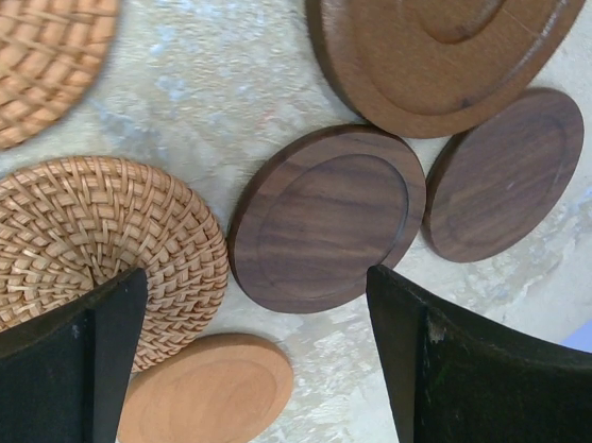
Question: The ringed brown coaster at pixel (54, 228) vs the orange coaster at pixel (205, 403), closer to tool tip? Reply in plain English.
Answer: When the ringed brown coaster at pixel (54, 228) and the orange coaster at pixel (205, 403) are compared by distance to the fingertips, the closer is the ringed brown coaster.

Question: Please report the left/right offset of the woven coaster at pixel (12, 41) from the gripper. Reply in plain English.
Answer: Taken left-right from the claw, the woven coaster at pixel (12, 41) is located 0.061 metres to the left.

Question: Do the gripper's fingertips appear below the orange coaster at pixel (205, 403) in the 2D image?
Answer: No.

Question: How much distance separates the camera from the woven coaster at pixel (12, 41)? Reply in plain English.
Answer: Measured from the camera, the woven coaster at pixel (12, 41) is 0.103 metres away.

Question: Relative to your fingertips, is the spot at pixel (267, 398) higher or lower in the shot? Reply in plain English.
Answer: The spot at pixel (267, 398) is lower in the shot.

